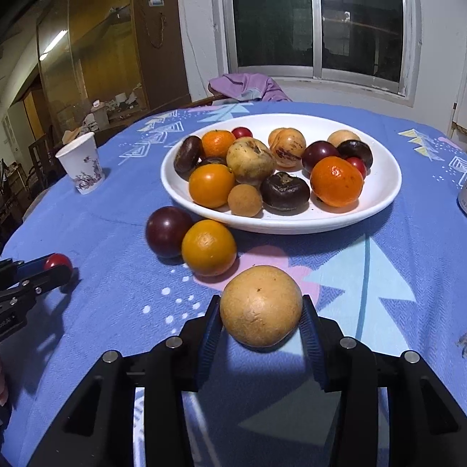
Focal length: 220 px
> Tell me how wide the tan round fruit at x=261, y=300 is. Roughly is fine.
about 4 centimeters
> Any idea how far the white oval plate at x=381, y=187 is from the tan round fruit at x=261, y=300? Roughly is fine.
about 17 centimeters
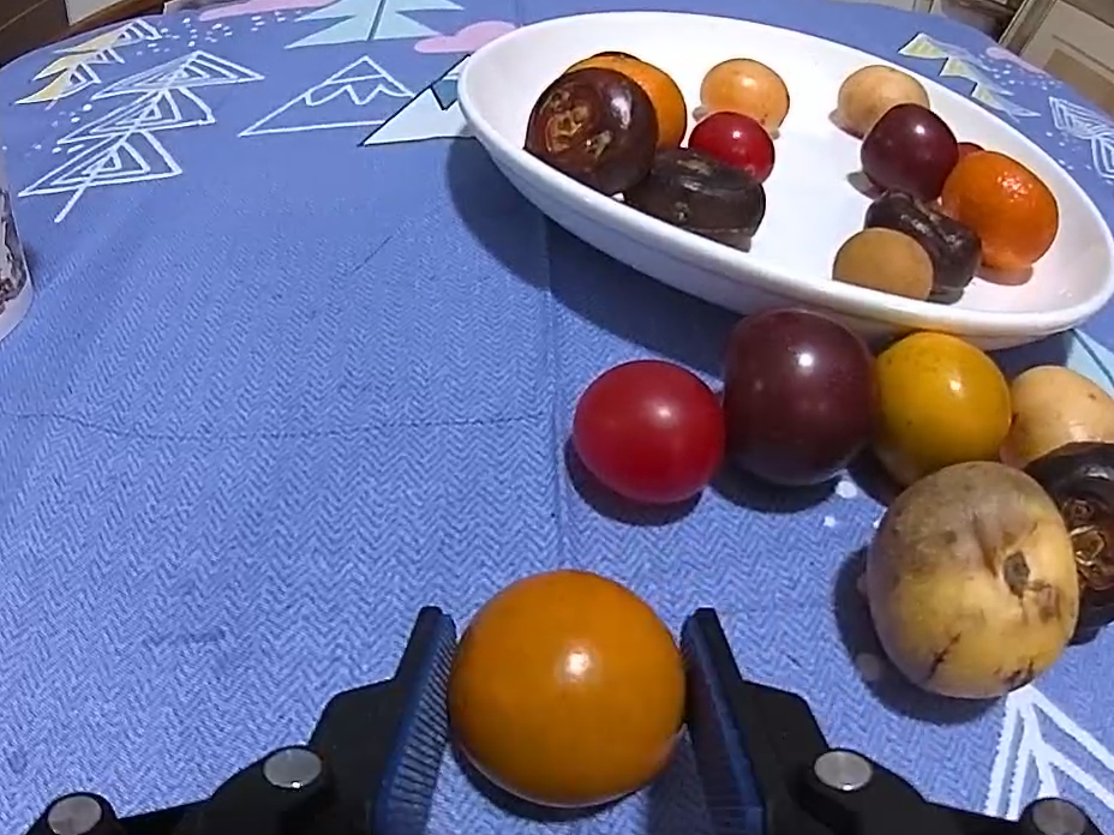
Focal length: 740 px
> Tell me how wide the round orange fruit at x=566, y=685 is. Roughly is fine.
about 4 centimeters
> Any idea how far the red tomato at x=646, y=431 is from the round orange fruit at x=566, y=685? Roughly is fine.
about 6 centimeters
